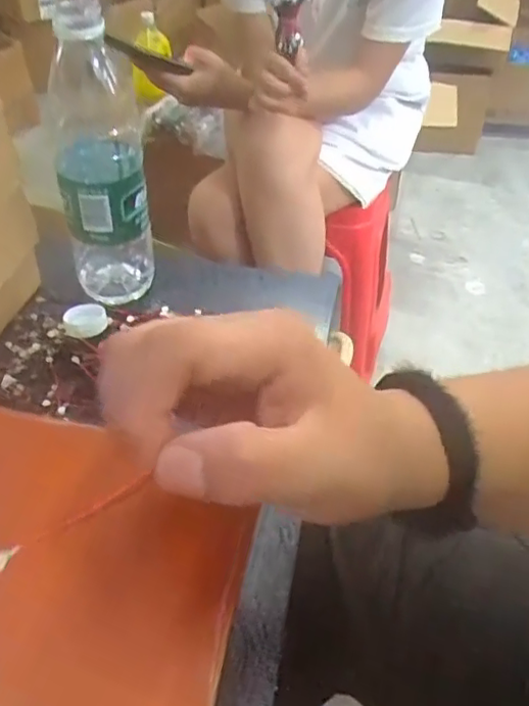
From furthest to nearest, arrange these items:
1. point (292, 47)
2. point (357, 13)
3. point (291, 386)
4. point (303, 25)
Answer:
point (303, 25) → point (357, 13) → point (292, 47) → point (291, 386)

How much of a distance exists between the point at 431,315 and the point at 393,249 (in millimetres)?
214

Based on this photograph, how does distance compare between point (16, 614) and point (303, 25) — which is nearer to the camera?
point (16, 614)

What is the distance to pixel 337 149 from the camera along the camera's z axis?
3.147 ft

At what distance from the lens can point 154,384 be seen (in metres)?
0.183

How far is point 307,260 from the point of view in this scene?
3.204 feet

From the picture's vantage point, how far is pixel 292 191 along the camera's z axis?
888 millimetres

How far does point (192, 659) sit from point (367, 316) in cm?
106.8

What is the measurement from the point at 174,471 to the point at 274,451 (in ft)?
0.100

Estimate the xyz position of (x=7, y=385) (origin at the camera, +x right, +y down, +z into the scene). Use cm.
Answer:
(-18.6, 2.4, 44.4)

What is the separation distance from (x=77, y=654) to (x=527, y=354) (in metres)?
1.347

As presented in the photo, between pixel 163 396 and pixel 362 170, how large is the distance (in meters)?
0.903

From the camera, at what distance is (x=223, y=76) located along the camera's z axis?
76.8 cm

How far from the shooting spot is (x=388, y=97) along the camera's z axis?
95.4cm

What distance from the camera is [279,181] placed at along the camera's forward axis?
860 mm

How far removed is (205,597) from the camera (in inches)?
9.59

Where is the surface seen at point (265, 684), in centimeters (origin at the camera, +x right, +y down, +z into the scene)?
(0.0, 17.1, 32.2)

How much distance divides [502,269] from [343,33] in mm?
906

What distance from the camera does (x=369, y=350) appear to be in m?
1.317

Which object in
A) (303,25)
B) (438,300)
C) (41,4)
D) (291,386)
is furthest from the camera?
(41,4)

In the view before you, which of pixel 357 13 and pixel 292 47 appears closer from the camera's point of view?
pixel 292 47

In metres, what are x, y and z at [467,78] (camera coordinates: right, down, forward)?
(0.592, -0.802, 1.776)

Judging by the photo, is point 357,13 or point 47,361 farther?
point 357,13
